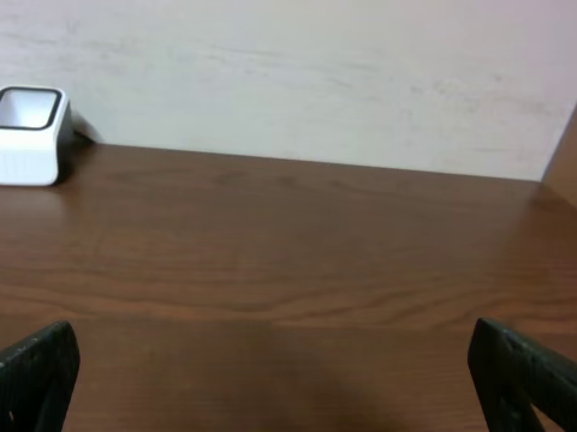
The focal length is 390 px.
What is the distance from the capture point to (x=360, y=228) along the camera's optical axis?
1.465 ft

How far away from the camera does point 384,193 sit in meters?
0.531

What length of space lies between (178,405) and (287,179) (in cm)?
34.5

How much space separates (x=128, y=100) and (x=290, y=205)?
275mm

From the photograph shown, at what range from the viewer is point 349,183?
1.791ft

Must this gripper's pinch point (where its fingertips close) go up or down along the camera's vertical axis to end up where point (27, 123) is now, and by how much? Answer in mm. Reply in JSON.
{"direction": "up", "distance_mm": 143}

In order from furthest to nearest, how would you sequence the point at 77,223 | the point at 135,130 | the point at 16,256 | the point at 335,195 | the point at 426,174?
the point at 426,174
the point at 135,130
the point at 335,195
the point at 77,223
the point at 16,256

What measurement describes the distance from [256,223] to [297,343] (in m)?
0.165

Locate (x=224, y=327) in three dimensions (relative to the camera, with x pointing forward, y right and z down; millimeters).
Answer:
(298, -50, 85)

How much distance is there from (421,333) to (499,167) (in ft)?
1.365

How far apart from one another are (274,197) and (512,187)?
0.381 meters

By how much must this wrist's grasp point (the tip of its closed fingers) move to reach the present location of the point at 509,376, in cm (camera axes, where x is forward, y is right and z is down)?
(-1.1, 5.1, -0.1)

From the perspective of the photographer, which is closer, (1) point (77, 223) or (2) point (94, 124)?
(1) point (77, 223)

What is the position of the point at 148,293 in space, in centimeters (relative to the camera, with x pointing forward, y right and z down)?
(31.6, -11.6, 6.4)

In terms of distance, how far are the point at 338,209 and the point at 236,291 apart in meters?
0.193

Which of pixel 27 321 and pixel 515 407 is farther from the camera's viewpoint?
pixel 27 321

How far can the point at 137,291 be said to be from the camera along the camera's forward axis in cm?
31.6

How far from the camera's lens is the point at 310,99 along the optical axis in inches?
21.64

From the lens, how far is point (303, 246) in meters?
0.401

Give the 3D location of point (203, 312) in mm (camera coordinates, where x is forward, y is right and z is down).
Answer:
(306, -67, 77)

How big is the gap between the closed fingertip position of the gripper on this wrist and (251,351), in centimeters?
19.8

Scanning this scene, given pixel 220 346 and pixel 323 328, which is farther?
pixel 323 328

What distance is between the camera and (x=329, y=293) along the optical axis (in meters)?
0.347

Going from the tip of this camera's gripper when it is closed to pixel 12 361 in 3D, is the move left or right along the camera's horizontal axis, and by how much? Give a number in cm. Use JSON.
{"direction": "left", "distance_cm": 4.7}

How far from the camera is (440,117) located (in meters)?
0.579

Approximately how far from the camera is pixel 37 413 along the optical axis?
7.8 cm

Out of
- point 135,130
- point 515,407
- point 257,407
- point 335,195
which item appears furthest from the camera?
point 135,130
